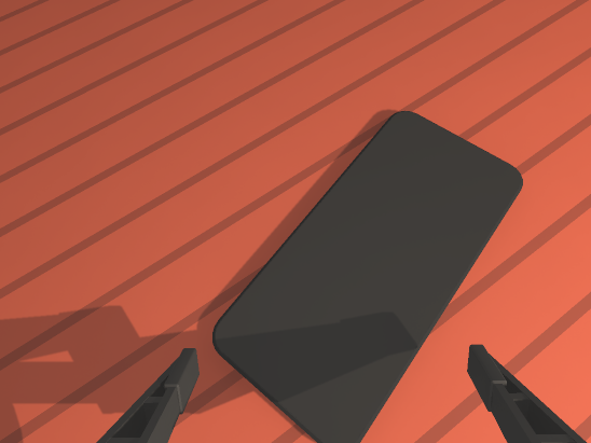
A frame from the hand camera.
Operator: Of the spot at <107, 193> and the phone at <367, 277>, which lies nearer to the camera?
Robot: the phone at <367, 277>
Operator: Distance of the spot at <418, 168> relative to the phone at <367, 277> (millimetres)?
Robot: roughly 65mm
Operator: Would the spot at <343, 5> be farther from the viewpoint than the spot at <28, 359>?
Robot: yes
Operator: Find the distance between the spot at <430, 115> and the camera. [millimetres]
Robot: roughly 227mm
Operator: Given the spot at <179, 122> and the spot at <418, 168>, return the one closer to the camera.
Robot: the spot at <418, 168>
Operator: Find the depth of the spot at <356, 201>. [millimetres]
Robot: roughly 200mm
